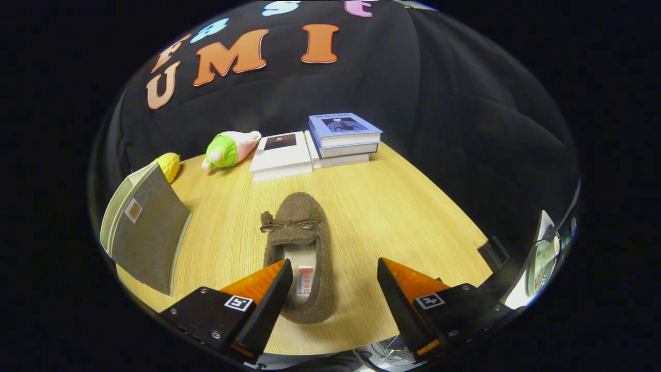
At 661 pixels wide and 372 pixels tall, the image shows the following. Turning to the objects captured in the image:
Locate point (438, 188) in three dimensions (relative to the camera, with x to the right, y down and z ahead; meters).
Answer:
(0.267, -0.012, 0.381)

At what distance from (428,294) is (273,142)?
59.2 centimetres

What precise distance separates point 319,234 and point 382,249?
0.373 feet

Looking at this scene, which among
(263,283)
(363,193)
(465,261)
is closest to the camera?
(263,283)

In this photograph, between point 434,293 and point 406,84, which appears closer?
point 434,293

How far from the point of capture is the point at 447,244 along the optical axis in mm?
247

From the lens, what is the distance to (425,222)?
29.3 centimetres

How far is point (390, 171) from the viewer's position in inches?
17.44

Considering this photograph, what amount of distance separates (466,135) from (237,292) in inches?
34.16

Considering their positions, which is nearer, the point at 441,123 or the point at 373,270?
the point at 373,270

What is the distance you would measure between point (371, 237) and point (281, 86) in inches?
29.11

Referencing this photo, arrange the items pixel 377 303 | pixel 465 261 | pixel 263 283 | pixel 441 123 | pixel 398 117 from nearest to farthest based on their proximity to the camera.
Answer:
pixel 263 283, pixel 377 303, pixel 465 261, pixel 441 123, pixel 398 117

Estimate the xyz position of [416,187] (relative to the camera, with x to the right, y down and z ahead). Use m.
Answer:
(0.201, -0.014, 0.383)

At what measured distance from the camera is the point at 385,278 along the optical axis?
11.8cm

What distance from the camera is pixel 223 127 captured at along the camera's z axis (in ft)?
1.995

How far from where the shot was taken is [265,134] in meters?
0.706

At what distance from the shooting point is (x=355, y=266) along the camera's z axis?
0.751 ft

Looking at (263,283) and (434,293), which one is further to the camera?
(263,283)

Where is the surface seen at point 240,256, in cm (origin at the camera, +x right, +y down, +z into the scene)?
(-16.0, 12.2, 23.6)

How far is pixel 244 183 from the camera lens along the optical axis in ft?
1.335

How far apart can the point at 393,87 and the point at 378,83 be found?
87mm

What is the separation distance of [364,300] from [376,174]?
0.341m

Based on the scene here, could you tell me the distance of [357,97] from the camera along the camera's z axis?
2.242 ft
